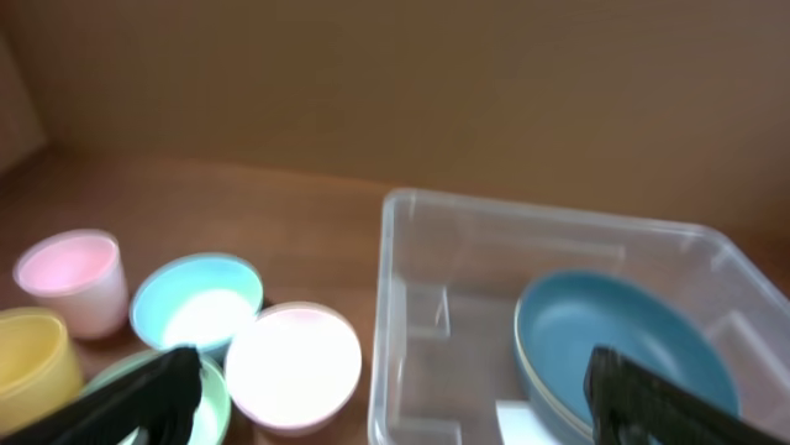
What sign is the yellow cup's horizontal offset from centre if leftward counts as positive, negative or positive?
Answer: positive
Seen from the wrist camera, if the arm fetches the yellow cup and brings it back to the gripper's starting point, is the trip back a move to the left?
Answer: no
Suppose the light blue bowl near column 199, row 298 gets nudged to the left in the picture; would it end up more centred?
Answer: no
If this image were split down the middle into two tiles, which tile would lack the part of the light blue bowl near column 199, row 298, right or left?
Answer: right
